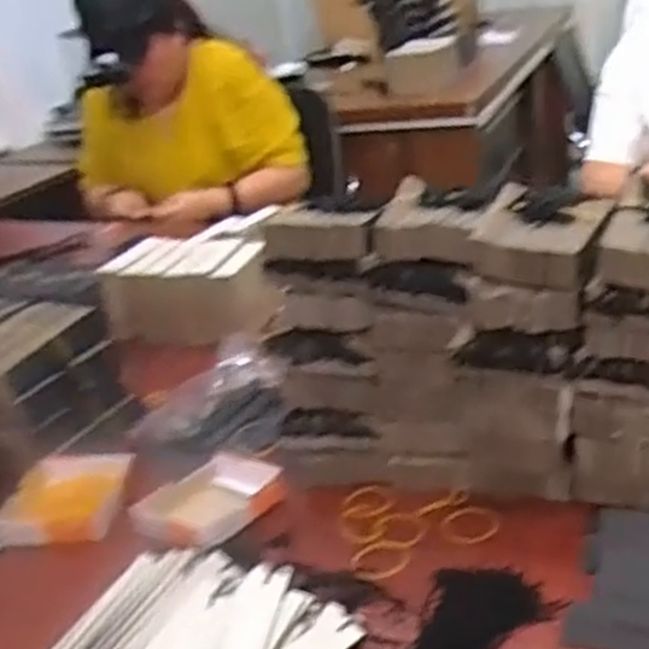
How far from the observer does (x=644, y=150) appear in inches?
57.82

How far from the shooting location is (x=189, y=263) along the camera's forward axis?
49.25 inches

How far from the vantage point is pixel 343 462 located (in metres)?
0.866

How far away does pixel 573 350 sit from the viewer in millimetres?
720

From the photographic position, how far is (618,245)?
0.668 metres

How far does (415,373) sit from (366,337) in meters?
0.058

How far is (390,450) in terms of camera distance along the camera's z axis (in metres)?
0.850

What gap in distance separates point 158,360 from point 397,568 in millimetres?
568

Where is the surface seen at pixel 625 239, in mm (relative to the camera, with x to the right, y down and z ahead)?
(238, -67, 673)

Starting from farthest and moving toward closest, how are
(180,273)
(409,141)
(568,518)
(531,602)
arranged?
(409,141)
(180,273)
(568,518)
(531,602)

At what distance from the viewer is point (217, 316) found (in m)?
1.231

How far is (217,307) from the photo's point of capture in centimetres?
122.6

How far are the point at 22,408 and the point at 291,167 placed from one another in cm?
116.9

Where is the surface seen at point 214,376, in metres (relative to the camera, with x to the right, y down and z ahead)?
(-0.123, 0.064, 1.037)

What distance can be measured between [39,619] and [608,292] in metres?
0.621

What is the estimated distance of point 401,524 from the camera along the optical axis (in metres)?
0.792

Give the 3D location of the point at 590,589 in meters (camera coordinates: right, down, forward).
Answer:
(0.213, 0.213, 0.660)

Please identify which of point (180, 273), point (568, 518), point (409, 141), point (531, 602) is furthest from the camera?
point (409, 141)

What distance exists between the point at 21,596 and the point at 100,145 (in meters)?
1.187

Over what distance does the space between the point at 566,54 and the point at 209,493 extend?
187.2 cm

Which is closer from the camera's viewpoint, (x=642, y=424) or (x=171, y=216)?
(x=642, y=424)

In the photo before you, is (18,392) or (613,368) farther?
(18,392)

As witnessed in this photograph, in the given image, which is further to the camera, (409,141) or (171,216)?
(409,141)
